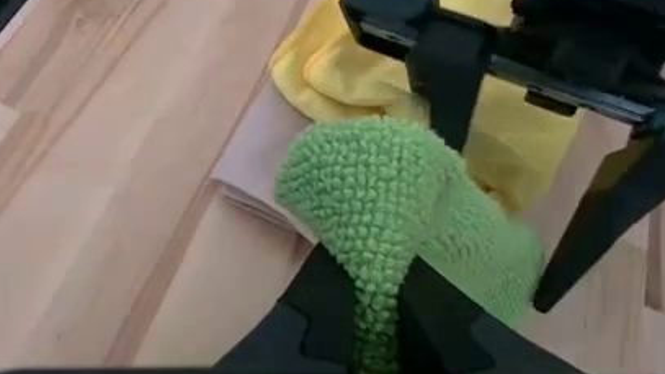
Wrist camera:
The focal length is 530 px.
Of the green towel seen at x=378, y=221 and the surface at x=455, y=100, the lower depth value goes to the green towel seen at x=378, y=221.
The depth of the surface at x=53, y=338 is 22 cm.
In the real scene, the green towel seen at x=378, y=221 and the surface at x=31, y=44 are separated by 26 cm, point to point.
From where the picture was taken, the surface at x=115, y=71 is about 27 cm away.
